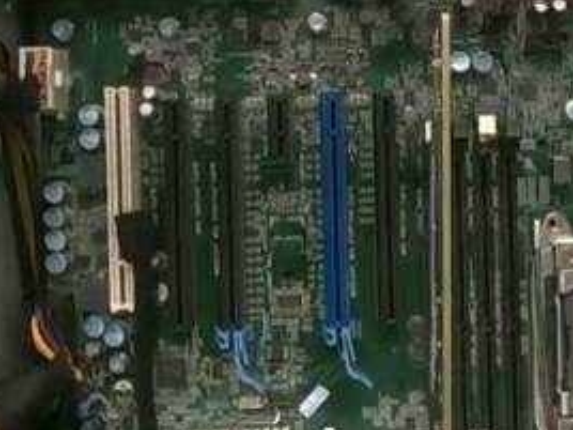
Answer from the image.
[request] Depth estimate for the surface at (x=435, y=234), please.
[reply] Around 0.323 m
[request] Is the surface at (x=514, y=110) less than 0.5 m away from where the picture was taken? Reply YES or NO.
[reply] YES
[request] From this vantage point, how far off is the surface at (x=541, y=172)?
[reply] Around 0.327 m
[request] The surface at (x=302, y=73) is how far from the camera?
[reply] Around 0.331 m
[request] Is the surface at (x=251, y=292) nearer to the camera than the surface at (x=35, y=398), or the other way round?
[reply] The surface at (x=35, y=398)
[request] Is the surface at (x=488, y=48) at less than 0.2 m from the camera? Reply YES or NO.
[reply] NO
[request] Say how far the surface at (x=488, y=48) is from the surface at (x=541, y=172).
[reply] Around 0.054 m
